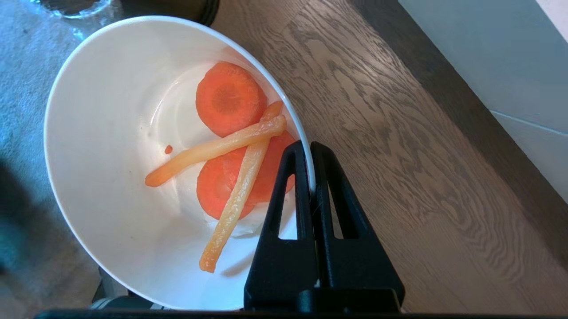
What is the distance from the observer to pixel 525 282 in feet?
2.611

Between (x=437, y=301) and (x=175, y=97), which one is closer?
(x=175, y=97)

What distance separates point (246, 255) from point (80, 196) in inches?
3.56

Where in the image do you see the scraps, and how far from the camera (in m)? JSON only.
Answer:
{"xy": [228, 99], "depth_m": 0.132}

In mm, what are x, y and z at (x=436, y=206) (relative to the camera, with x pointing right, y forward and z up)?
(400, 752, -121)

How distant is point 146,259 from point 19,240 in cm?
120.9

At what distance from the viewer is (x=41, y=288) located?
103.5 centimetres

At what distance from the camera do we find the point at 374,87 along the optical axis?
672 millimetres

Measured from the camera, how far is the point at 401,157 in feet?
2.358

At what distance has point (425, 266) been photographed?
0.818 m

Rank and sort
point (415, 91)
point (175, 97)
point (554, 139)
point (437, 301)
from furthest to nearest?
point (437, 301) → point (415, 91) → point (554, 139) → point (175, 97)

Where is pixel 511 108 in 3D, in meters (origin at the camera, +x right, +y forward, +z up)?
(0.361, 0.449, 0.084)

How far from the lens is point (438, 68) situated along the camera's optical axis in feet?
2.099

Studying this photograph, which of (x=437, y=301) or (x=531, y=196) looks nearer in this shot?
(x=531, y=196)

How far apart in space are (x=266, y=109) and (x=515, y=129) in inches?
22.15

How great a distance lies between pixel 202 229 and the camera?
168 millimetres

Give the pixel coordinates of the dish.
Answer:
(111,154)

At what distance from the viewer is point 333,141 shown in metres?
0.723

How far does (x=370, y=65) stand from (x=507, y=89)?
300 millimetres
